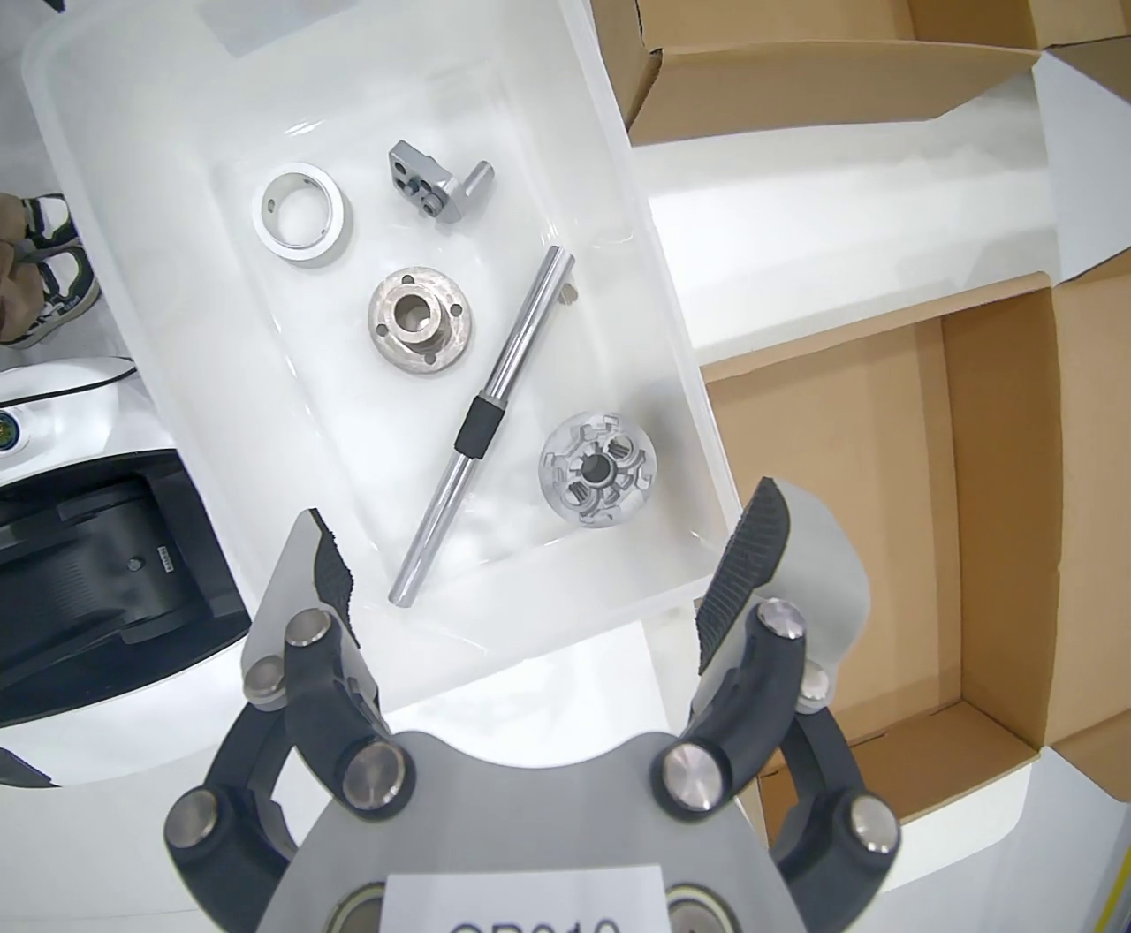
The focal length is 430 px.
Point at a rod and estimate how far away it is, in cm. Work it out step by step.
Location: (497, 389)
Endpoints: (397, 605), (562, 247)
Apparent size = √((562 - 397)² + (605 - 247)²) = 394 px
Physical size ≈ 23.6 cm
Distance = focal length × physical size / apparent size = 430 × 23.6 / 394 = 25.8 cm
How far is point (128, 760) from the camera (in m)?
0.266
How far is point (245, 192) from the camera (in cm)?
22.4
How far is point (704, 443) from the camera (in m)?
0.191
